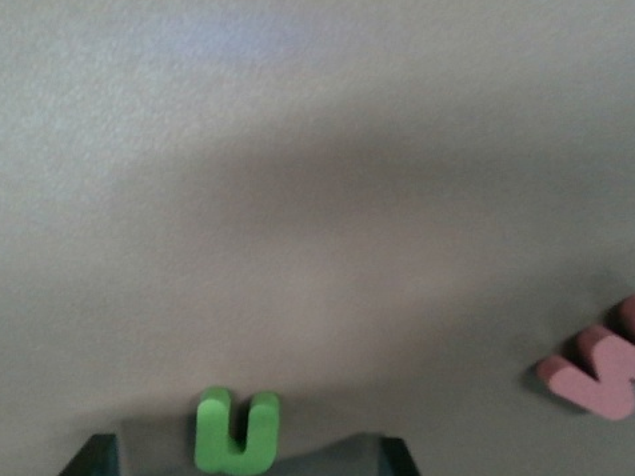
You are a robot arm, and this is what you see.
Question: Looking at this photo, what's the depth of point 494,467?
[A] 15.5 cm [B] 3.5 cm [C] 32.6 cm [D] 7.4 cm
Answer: [A] 15.5 cm

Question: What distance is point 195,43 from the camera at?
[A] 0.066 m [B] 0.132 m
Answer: [B] 0.132 m

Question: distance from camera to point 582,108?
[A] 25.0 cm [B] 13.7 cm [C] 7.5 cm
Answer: [B] 13.7 cm

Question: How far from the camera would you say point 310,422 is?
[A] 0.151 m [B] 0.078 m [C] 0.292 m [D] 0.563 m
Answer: [A] 0.151 m

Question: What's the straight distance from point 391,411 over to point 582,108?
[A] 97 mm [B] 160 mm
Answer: [A] 97 mm

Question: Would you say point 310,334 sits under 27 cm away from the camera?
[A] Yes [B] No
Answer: [A] Yes

